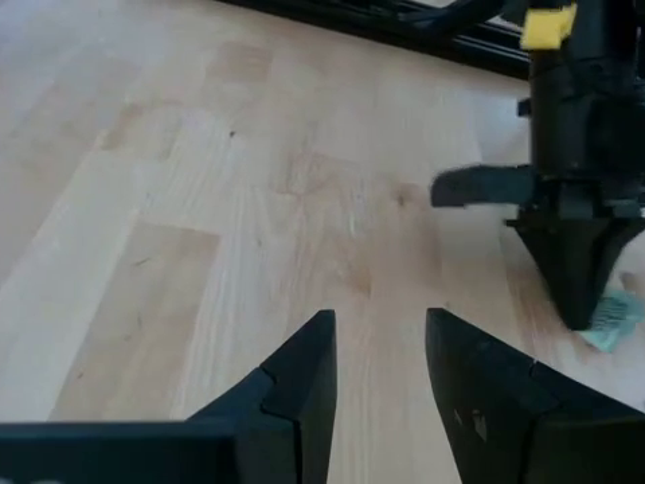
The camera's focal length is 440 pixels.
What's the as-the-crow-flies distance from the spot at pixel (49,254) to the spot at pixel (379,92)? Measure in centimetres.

approx 29.8 cm

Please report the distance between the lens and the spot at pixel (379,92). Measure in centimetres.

The spot at pixel (379,92) sits about 40.2 cm away.

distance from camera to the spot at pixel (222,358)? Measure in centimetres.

Close to 21.4 cm.

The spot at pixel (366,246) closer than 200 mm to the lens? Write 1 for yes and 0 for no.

0

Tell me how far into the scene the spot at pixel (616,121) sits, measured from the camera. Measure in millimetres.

The camera is 214 mm from the spot at pixel (616,121).

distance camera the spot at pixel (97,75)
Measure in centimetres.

Somewhere near 33.5 cm.

